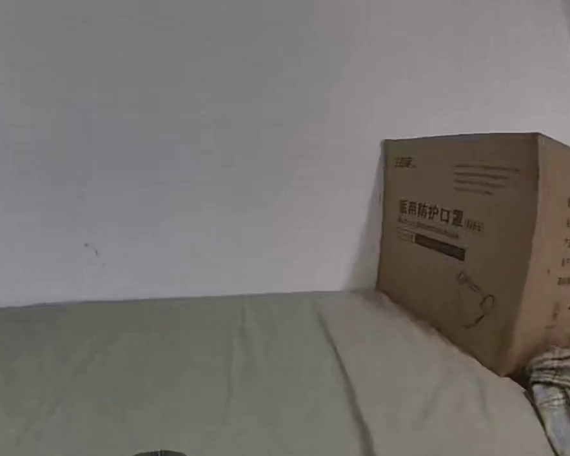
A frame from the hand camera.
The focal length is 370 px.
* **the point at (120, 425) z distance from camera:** 43.3 centimeters
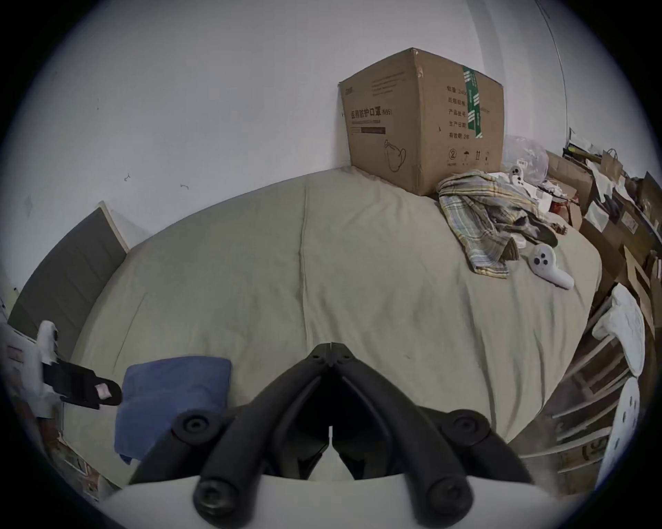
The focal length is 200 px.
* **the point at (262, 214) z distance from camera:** 62.6 centimeters
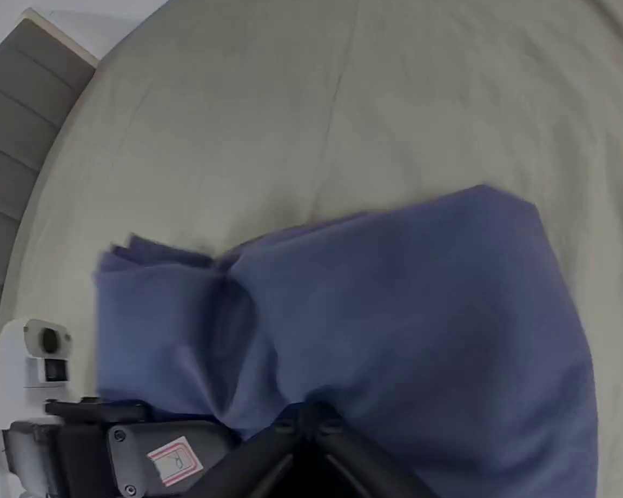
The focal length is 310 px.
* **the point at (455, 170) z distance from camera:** 12.8 centimeters
